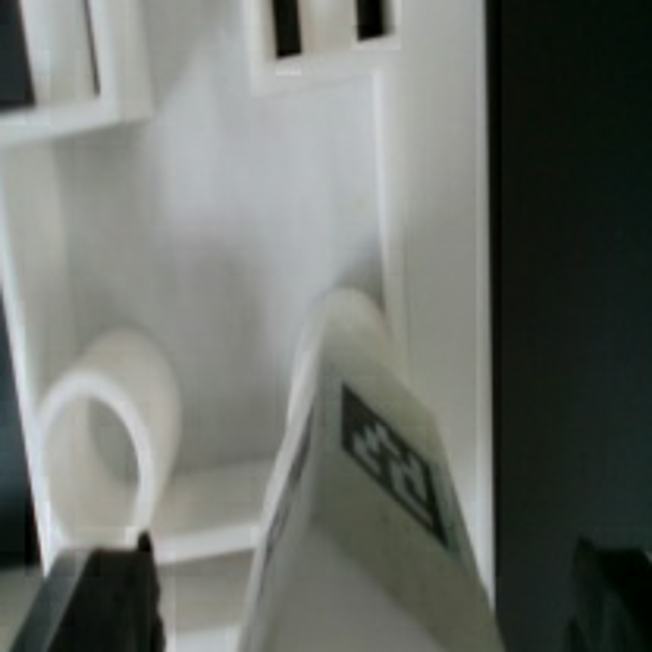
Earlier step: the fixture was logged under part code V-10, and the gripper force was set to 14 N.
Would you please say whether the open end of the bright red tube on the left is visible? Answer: Yes, but the tube is white.
distance from camera to the round socket at 101,440? Answer in inches. Digits only. Answer: 6.3
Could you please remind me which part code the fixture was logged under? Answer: The fixture was logged under part code V-10.
Work out how far point 101,211 is from the camera's viewpoint. Answer in inches. Digits only. Answer: 5.9
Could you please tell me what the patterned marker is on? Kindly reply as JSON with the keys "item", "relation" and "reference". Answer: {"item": "patterned marker", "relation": "on", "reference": "pale grey angular object"}
Compute the depth of the spot at 227,258 in camera coordinates. Answer in inches. Digits only. Answer: 6.0
Relative to the camera, is point 424,462 farther off than point 217,264? Reply YES or NO. Answer: NO
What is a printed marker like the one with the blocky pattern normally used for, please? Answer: Helping cameras identify and locate objects
